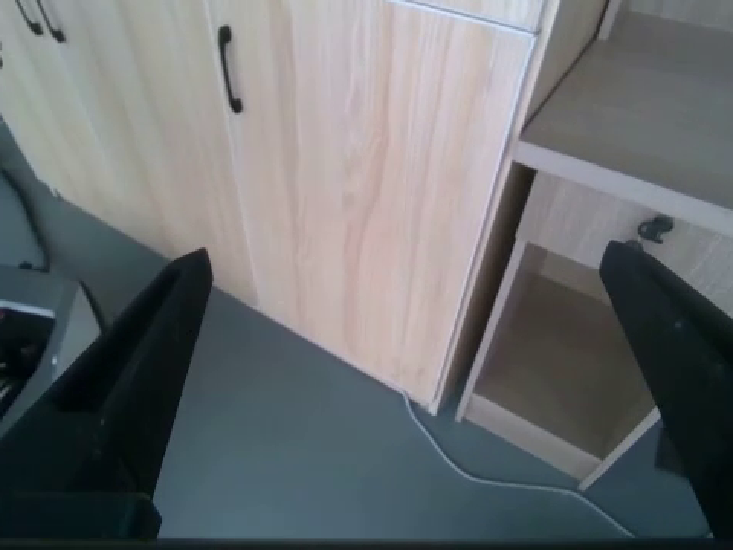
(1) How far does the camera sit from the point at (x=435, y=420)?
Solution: Around 108.0 cm.
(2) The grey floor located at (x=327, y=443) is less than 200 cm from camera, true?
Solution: Yes.
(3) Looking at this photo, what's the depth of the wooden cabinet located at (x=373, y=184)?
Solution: Around 72.7 cm.
